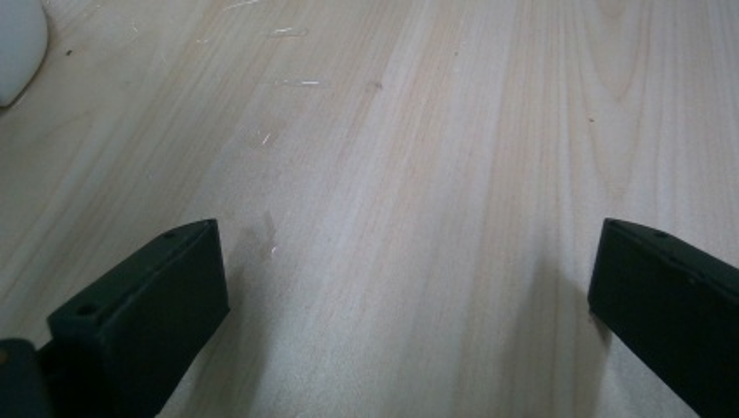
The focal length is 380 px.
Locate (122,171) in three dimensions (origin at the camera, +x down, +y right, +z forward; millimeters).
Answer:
(-11, -75, 113)

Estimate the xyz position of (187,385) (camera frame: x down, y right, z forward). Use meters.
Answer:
(0.041, -0.042, 0.087)

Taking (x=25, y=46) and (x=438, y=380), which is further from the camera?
(x=25, y=46)

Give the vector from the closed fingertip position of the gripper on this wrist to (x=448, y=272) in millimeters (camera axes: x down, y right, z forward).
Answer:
(9, 11, -13)

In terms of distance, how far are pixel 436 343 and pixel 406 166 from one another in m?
0.052

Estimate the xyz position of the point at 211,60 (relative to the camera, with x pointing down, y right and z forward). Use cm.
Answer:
(-5.4, -5.7, 13.5)

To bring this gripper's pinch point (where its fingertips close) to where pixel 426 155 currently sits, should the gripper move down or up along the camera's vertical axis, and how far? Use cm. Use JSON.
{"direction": "up", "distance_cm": 2.4}

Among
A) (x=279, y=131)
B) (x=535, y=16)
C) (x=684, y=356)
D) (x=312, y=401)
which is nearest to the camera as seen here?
(x=684, y=356)

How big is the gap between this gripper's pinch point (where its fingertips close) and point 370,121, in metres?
0.039

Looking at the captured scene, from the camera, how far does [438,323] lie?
94 mm

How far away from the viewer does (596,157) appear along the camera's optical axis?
11.7 centimetres

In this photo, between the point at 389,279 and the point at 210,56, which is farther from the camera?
the point at 210,56

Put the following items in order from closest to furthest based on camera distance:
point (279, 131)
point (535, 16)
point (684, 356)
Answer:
point (684, 356), point (279, 131), point (535, 16)

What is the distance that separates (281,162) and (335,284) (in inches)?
1.65

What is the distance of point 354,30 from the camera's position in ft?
0.468

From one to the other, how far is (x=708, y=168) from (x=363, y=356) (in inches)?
4.70

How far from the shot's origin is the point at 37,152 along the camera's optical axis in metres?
0.116

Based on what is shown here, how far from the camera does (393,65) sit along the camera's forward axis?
0.441 ft

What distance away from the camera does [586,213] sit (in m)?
0.108

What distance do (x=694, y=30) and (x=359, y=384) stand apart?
0.177 metres

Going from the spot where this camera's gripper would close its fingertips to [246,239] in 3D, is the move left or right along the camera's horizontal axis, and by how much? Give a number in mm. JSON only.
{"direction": "left", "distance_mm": 43}

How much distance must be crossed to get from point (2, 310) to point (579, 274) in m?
0.148

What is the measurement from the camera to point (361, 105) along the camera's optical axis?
0.126 m

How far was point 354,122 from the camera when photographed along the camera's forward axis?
12.3 cm

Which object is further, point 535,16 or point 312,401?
point 535,16

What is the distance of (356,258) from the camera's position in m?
0.102
